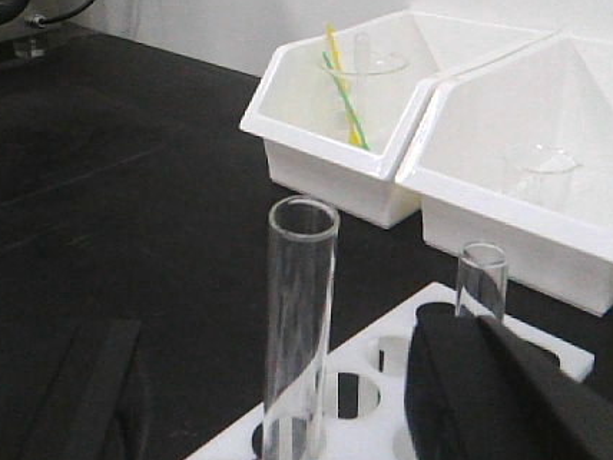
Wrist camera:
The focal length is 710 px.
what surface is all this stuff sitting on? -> a black tabletop
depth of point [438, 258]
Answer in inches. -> 20.6 inches
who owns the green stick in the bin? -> Can't tell who owns it from the photo.
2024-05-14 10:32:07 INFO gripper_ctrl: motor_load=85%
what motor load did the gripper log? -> The gripper logged a motor load of 85%.
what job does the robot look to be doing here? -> It looks to be placing glass tubes into a rack or taking them out.
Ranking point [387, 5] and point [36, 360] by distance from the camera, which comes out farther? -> point [387, 5]
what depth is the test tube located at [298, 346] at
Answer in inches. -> 7.6 inches
